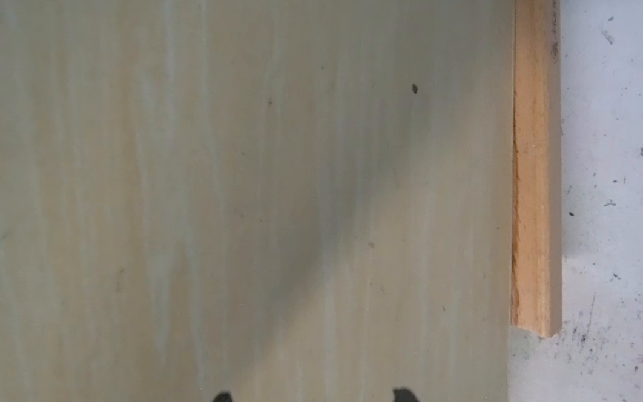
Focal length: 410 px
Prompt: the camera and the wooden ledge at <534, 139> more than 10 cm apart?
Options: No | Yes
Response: Yes

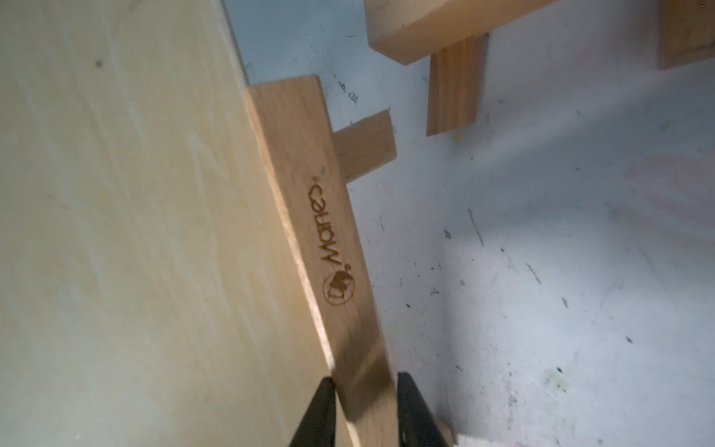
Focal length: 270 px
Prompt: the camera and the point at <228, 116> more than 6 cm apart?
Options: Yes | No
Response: Yes

